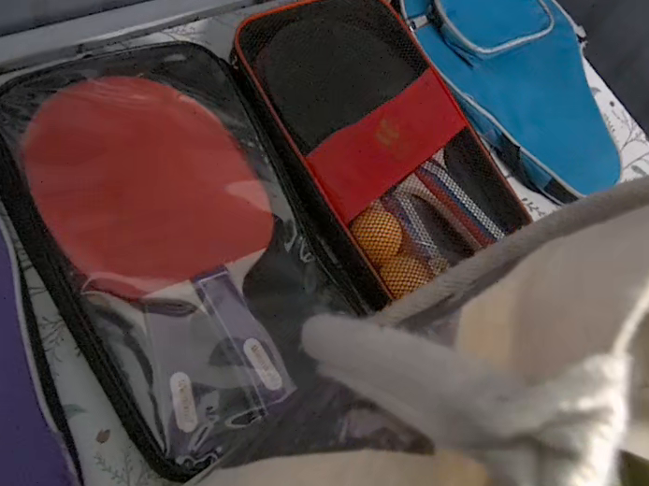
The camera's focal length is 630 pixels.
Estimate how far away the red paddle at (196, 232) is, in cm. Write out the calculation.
True size ≈ 12.9 cm
Opposite edges: (93, 288), (266, 194)
Size in the image = √((266 - 93)² + (288 - 194)²) = 197 px
Distance = focal length × true size / size in the image = 630 × 12.9 / 197 = 41.3 cm
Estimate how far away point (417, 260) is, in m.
0.470
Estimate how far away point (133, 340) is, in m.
0.374
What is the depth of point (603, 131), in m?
0.610
